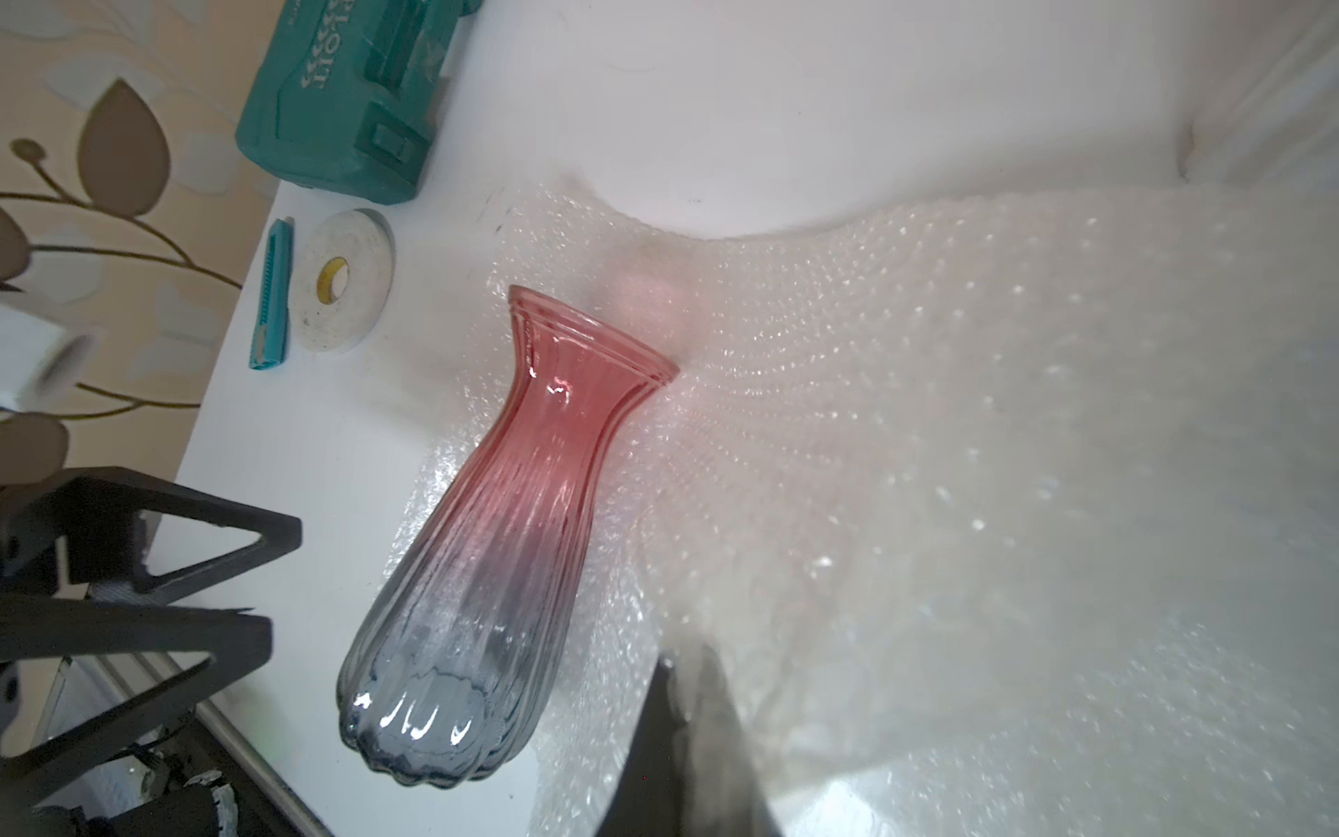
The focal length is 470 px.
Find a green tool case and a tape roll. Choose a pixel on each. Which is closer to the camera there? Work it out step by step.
Green tool case: at (332, 129), depth ≈ 37.7 cm
Tape roll: at (332, 315), depth ≈ 41.7 cm
Comparison: 37.7 < 41.7
Closer: green tool case
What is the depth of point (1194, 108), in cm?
21.8
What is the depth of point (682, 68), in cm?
33.0
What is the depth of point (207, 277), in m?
0.511
